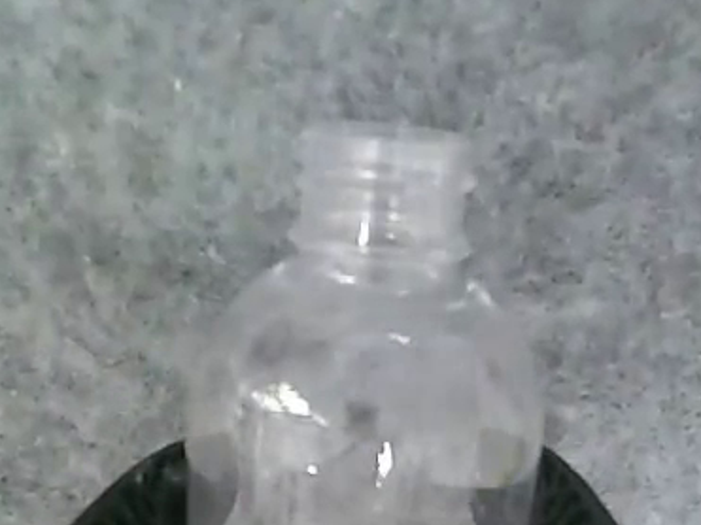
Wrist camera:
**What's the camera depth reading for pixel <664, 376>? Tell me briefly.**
Approximately 5.4 inches.

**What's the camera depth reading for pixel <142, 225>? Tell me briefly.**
Approximately 4.9 inches.

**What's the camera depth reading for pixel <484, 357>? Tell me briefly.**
Approximately 4.9 inches.

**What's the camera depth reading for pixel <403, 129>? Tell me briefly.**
Approximately 4.8 inches.

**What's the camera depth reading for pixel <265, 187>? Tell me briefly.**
Approximately 4.9 inches.

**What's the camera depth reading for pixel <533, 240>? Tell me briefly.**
Approximately 5.1 inches.

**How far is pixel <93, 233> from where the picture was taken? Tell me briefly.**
4.9 inches or so.

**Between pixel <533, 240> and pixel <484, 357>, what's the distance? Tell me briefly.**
Looks like 0.8 inches.

